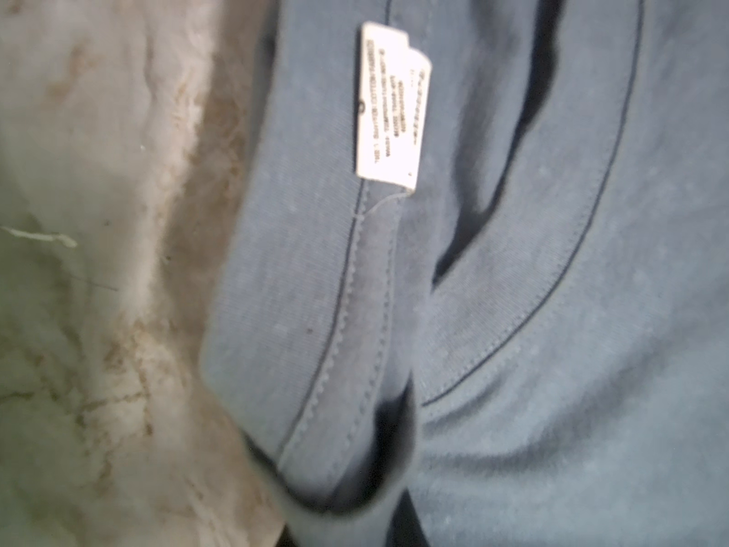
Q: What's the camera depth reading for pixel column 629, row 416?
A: About 9.6 cm from the camera.
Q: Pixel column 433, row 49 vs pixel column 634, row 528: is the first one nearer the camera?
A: yes
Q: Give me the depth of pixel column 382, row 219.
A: 7.7 cm from the camera.
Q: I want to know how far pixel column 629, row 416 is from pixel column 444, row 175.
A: My estimate is 9.1 cm.
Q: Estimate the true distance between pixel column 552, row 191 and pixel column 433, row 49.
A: 4.8 cm
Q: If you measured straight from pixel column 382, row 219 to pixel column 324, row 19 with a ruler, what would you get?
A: Close to 4.6 cm.
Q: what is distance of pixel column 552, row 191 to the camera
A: 8.7 cm, roughly.
